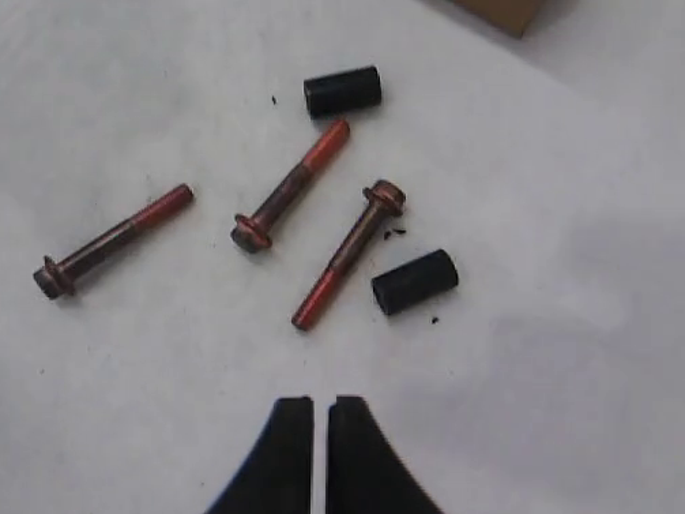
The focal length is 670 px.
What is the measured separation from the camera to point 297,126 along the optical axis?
1.017ft

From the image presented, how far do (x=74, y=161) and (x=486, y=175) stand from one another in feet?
0.627

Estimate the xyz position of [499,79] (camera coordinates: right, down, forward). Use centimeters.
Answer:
(7.5, -8.5, 31.9)

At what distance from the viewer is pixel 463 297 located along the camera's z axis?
0.295 m

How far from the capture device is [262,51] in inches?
12.50

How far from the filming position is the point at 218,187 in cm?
30.2

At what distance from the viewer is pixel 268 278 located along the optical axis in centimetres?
29.4

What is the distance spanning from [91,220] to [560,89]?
8.96 inches

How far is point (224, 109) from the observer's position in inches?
12.21

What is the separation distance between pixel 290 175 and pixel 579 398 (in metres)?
0.157

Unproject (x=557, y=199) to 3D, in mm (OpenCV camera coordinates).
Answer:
(98, -26, 307)

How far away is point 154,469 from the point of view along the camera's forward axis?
0.275m

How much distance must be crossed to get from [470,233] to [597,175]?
0.216 feet

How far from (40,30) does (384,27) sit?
16.8 centimetres

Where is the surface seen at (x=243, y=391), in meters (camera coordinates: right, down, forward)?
(-0.043, 0.058, 0.283)

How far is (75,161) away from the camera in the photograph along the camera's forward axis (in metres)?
0.302

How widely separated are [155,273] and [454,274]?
0.131 meters

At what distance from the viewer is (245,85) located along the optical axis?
313 millimetres
